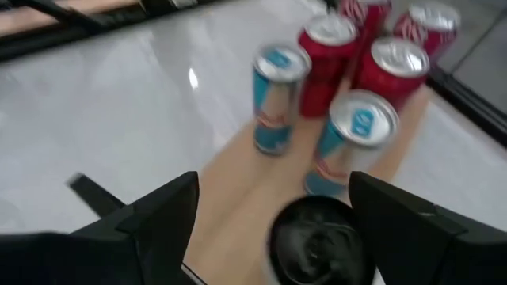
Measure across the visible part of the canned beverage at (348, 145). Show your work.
Actual size: about 4.8 cm
Edges: (321, 136), (378, 156)
Apparent size = sqrt((378 - 321)^2 + (156 - 136)^2) = 60 px
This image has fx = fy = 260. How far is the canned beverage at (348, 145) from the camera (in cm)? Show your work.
Depth = focal length * actual size / apparent size = 260 * 4.8 / 60 = 20.8 cm
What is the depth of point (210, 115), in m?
0.43
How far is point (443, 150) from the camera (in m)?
0.38
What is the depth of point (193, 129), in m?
0.41
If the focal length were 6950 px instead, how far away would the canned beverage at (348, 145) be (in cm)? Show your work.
Depth = focal length * actual size / apparent size = 6950 * 4.8 / 60 = 556.0 cm
